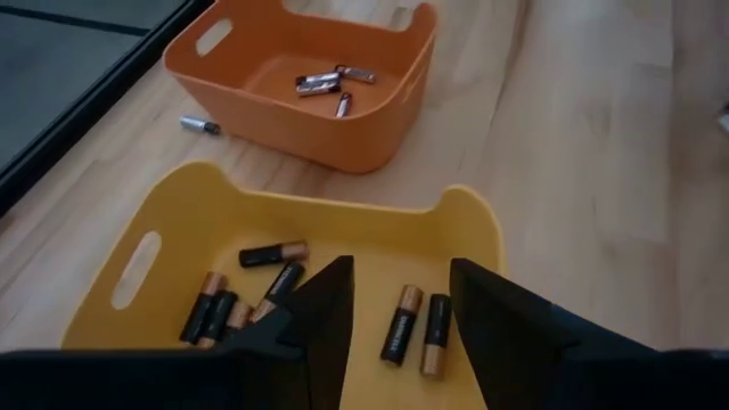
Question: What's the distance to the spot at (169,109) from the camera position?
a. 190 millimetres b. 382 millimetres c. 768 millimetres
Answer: b

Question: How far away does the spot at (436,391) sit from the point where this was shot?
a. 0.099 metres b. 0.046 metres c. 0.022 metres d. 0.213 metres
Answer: d

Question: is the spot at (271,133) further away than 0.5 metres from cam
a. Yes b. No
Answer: b

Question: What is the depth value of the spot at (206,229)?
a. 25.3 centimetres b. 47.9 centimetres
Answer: a

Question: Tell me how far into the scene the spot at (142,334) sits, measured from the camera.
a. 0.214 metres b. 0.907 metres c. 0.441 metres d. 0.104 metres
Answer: a

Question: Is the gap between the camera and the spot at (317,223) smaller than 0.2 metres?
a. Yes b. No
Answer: b

